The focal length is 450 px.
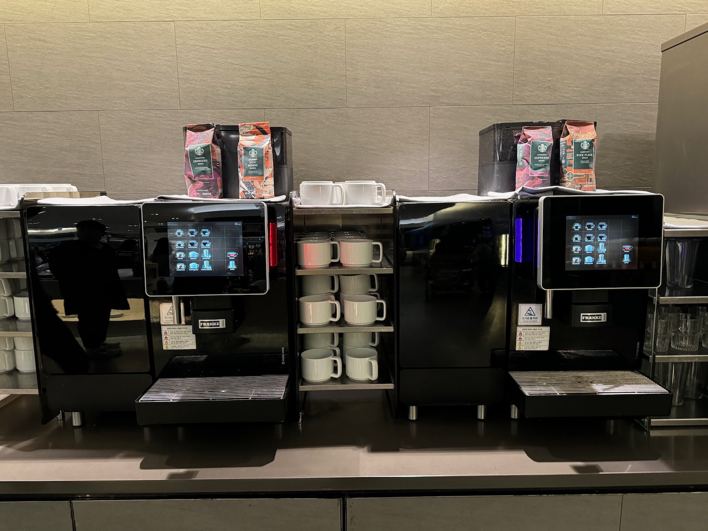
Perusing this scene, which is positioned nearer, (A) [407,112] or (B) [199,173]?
(B) [199,173]

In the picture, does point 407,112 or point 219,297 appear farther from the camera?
point 407,112

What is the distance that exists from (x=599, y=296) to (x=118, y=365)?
135cm

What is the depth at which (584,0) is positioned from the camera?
5.69 feet

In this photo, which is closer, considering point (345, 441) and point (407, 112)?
point (345, 441)

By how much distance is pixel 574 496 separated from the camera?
117cm

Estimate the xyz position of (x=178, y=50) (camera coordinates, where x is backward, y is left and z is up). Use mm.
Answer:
(-1741, 674, 823)

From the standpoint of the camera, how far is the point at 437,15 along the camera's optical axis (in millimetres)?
1733

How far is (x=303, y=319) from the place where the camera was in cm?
134

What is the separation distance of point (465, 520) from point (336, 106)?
4.80ft

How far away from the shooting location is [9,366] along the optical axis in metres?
1.40

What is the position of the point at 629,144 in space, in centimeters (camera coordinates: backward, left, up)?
(-181, -110, 48)

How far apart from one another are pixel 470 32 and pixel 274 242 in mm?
1196

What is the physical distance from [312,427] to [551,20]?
172 cm

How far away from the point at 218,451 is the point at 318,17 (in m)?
1.56

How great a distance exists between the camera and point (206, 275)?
1.15m

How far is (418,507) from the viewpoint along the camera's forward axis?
1171mm

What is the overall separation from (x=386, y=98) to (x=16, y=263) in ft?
4.49

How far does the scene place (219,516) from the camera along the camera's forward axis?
1166 mm

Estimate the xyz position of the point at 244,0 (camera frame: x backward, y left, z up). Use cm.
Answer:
(-172, 41, 100)

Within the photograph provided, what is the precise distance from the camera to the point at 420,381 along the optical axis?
133cm
